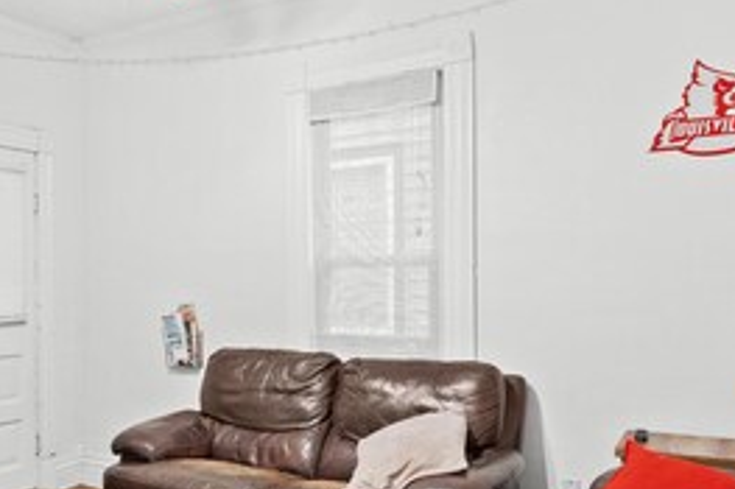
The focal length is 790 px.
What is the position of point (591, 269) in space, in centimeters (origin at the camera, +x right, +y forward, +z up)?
(88, 359, -12)

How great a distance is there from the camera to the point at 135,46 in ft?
15.1

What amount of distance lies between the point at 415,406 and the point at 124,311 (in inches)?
78.4

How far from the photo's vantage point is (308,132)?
4.13m

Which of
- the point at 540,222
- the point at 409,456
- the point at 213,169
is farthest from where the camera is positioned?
the point at 213,169

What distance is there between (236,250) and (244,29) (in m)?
1.19

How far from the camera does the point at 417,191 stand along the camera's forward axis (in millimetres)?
3923

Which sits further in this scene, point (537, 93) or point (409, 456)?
point (537, 93)

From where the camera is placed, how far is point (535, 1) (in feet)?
12.3

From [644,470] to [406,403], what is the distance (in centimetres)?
109

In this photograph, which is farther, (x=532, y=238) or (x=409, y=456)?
(x=532, y=238)

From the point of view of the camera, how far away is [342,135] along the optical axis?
4077mm

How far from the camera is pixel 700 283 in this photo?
135 inches

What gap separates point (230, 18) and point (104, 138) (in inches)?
42.0

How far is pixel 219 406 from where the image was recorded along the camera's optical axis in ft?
12.6

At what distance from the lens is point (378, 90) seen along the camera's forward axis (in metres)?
3.98

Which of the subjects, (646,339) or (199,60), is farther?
(199,60)

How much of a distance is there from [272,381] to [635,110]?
192 centimetres

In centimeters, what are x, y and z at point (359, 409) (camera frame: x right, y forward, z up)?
(-6, 356, -74)

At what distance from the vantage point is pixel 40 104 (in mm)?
4400

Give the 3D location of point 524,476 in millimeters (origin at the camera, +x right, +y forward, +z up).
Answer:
(643, 3638, -1021)

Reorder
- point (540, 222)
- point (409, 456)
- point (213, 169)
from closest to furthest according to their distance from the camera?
point (409, 456) < point (540, 222) < point (213, 169)

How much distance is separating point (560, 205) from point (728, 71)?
0.75 meters
